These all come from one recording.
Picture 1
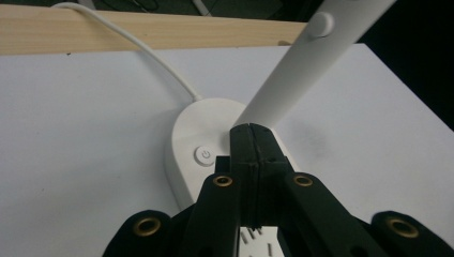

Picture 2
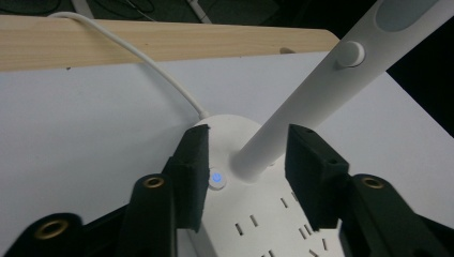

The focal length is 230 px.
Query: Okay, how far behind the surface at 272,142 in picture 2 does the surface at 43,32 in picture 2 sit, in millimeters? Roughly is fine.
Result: 104 millimetres
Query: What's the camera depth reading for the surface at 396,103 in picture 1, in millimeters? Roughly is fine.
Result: 424 millimetres
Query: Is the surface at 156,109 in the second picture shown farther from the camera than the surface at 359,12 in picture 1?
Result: Yep
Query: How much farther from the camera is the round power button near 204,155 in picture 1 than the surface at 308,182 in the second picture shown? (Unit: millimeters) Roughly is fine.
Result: 84 millimetres
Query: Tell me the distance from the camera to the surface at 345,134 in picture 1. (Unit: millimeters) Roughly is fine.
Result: 308 millimetres
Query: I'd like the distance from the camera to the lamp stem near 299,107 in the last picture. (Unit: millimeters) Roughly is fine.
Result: 113 millimetres
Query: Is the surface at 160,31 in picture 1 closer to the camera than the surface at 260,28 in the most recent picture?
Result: Yep
